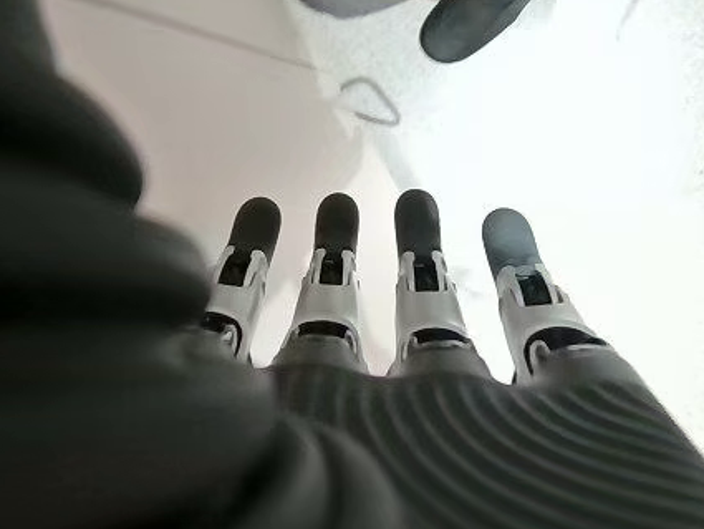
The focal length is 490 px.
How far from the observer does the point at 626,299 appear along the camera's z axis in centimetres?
55.7

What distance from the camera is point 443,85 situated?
517 millimetres

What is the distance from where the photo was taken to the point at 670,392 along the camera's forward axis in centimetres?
58.0

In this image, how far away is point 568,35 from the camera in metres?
0.481

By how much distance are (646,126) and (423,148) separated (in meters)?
0.222

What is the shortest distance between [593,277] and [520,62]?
247 mm

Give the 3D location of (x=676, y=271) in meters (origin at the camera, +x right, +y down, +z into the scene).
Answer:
(0.342, 0.005, 0.537)

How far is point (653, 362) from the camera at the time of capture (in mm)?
574

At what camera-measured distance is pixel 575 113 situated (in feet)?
1.654

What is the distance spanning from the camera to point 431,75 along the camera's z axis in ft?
1.693

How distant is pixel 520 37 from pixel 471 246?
227mm

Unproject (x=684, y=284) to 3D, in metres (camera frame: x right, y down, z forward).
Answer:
(0.352, 0.019, 0.540)

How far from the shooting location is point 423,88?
0.521 metres

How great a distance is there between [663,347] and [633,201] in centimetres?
16.9

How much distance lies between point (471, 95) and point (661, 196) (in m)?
0.220

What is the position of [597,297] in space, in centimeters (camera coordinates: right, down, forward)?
(27.1, 3.5, 56.4)

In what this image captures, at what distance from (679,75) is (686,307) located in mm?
243

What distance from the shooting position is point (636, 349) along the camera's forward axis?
573 millimetres
